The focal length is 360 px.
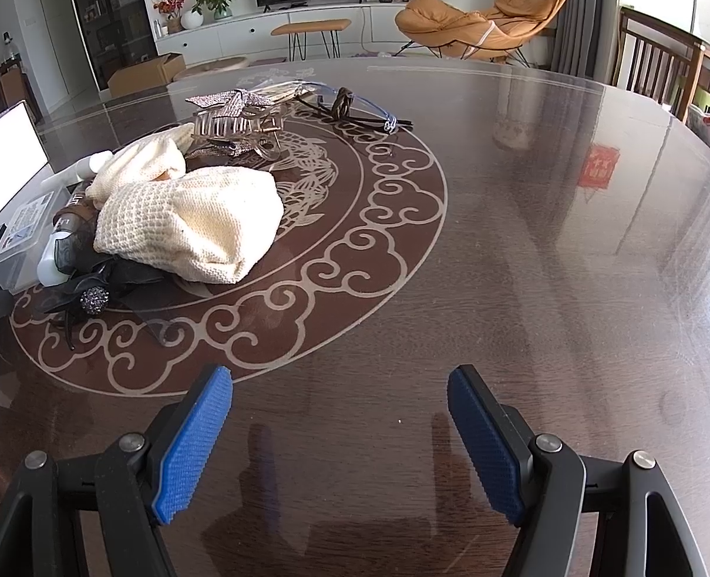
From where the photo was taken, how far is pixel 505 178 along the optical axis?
0.230 metres

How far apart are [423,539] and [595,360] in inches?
4.21

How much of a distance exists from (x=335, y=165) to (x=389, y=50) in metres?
2.602

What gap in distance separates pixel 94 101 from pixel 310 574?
12.781 ft

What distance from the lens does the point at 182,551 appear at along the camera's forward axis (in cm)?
9.3

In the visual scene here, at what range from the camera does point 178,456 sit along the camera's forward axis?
2.76 inches

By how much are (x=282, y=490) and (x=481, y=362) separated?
3.64 inches

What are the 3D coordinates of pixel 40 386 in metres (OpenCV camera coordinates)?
(-0.168, 0.056, 0.134)

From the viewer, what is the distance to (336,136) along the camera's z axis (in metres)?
0.277

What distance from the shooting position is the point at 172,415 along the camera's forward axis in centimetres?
8.1

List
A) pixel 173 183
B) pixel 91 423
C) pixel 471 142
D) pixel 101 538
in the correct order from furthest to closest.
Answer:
pixel 471 142 > pixel 173 183 > pixel 91 423 > pixel 101 538

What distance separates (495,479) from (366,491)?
0.181 ft

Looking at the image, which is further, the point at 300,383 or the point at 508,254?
the point at 508,254

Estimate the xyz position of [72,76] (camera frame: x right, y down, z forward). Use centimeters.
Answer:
(-338.3, -254.0, 276.3)

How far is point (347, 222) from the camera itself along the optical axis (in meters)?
0.203

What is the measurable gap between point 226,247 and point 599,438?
180 mm

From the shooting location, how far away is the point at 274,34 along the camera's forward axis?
1845mm

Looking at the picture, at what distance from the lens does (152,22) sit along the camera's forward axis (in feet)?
6.799

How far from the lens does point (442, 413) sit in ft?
0.422

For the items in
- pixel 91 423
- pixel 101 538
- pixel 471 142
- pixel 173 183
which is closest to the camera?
pixel 101 538

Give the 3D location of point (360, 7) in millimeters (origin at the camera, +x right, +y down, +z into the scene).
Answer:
(69, -2005, 2008)

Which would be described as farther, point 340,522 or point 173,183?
point 173,183

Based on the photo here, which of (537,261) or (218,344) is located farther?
(537,261)
